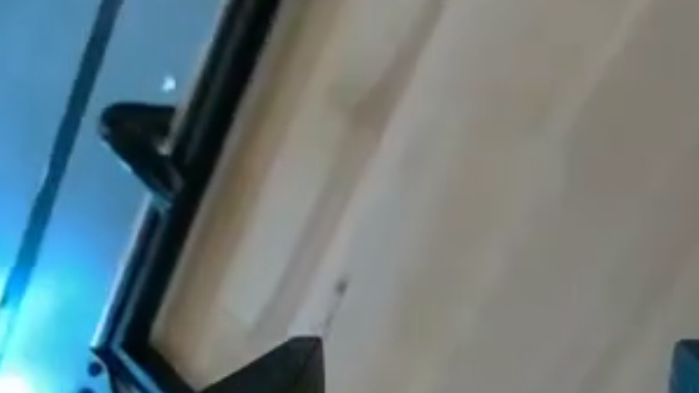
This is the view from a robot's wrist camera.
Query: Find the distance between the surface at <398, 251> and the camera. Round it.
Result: It's roughly 36 centimeters from the lens.
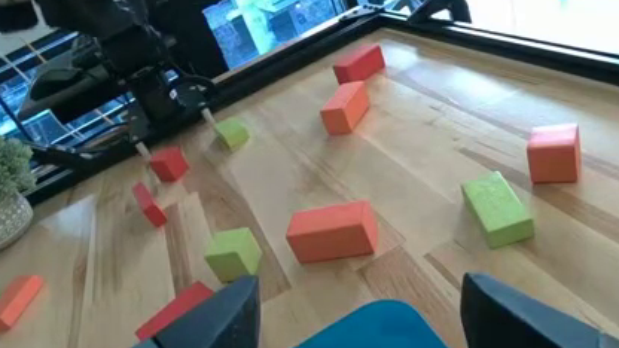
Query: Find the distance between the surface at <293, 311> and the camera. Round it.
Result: It's roughly 33 centimeters from the lens.
